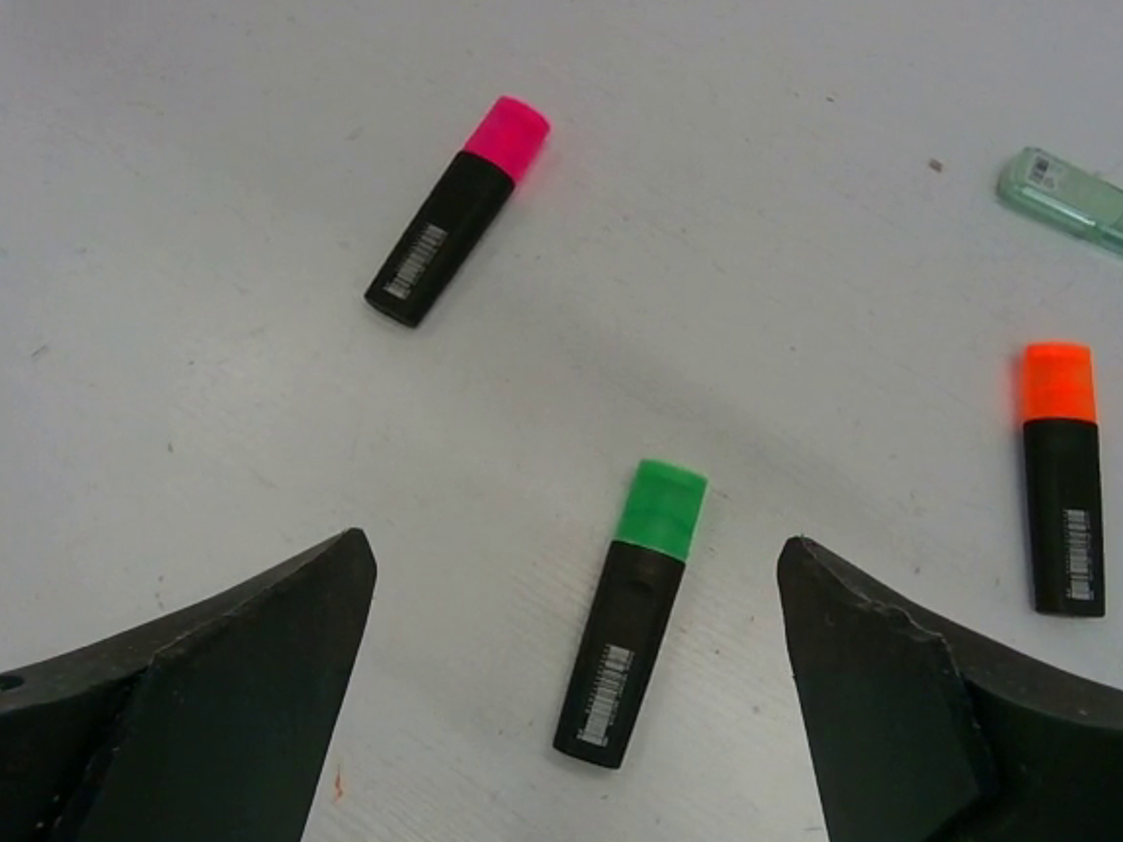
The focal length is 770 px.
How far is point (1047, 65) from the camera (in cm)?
35.1
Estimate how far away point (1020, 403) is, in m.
0.30
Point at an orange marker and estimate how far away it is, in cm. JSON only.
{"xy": [1059, 391], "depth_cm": 28.9}
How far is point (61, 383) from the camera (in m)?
0.29
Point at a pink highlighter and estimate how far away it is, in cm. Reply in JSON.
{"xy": [481, 176], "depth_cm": 30.4}
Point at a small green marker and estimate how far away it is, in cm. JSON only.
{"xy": [637, 587], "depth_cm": 26.2}
